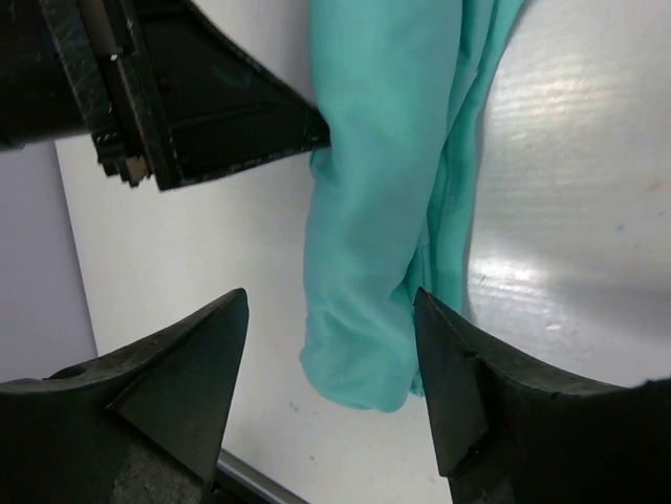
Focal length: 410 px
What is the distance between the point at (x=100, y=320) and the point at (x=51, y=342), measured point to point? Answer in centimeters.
6.7 centimeters
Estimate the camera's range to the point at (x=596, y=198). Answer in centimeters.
16.2 centimeters
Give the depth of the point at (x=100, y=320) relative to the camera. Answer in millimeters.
534 millimeters
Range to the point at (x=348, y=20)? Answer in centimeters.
16.1 centimeters
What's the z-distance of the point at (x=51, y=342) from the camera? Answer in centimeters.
52.9 centimeters
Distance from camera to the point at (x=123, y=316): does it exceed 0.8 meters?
nope
